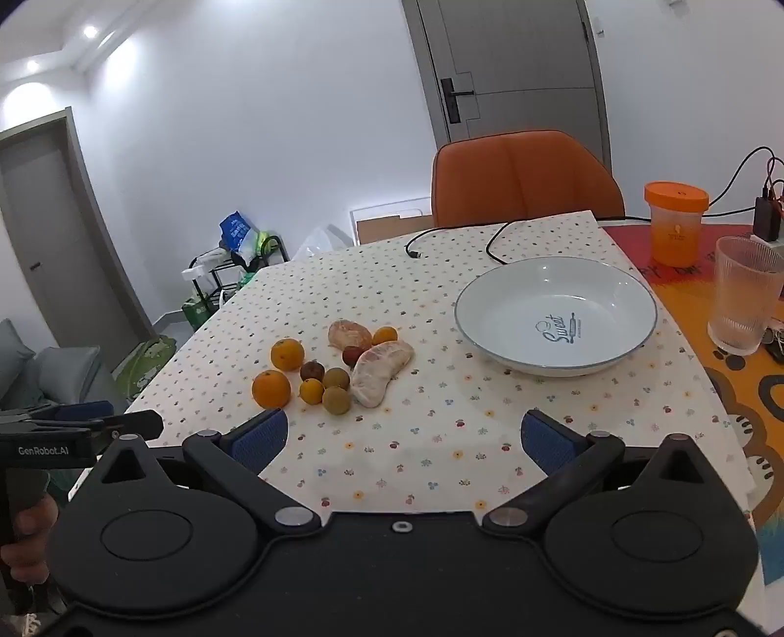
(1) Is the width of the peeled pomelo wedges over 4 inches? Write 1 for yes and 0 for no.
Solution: 0
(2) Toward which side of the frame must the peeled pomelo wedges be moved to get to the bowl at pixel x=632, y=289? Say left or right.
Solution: right
